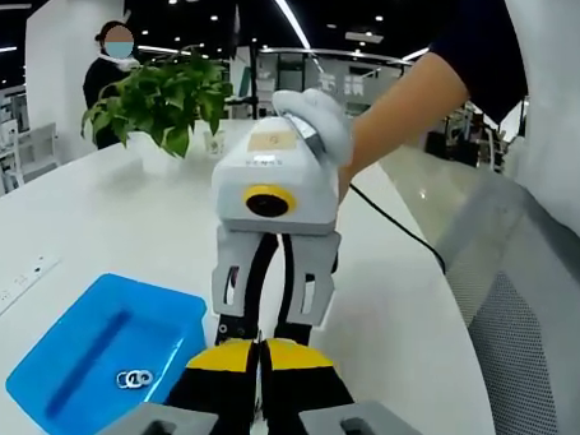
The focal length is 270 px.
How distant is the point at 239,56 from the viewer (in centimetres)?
187.4

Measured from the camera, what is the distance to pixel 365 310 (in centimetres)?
28.0

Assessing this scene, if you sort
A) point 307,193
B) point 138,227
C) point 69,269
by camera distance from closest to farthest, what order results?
point 307,193 → point 69,269 → point 138,227

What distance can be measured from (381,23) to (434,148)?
2653mm

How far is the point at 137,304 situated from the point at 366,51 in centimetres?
628.3

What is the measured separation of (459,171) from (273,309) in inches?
202.18

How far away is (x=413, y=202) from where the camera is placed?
281.1 cm

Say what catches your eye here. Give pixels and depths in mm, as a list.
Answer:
- potted plant (157, 103): 515 mm

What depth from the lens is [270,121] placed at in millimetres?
146

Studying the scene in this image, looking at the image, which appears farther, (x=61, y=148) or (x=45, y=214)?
(x=61, y=148)

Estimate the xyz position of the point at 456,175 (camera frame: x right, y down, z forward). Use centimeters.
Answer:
(289.6, -70.9, 395.2)

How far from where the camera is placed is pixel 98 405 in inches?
5.46

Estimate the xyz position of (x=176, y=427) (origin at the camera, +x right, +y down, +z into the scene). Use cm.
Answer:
(-2.5, 5.0, 4.5)

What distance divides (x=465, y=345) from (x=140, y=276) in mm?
399

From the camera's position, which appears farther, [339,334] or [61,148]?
[61,148]

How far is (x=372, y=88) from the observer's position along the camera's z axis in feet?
17.094

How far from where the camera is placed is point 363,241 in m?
0.411

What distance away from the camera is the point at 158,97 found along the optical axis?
0.505m
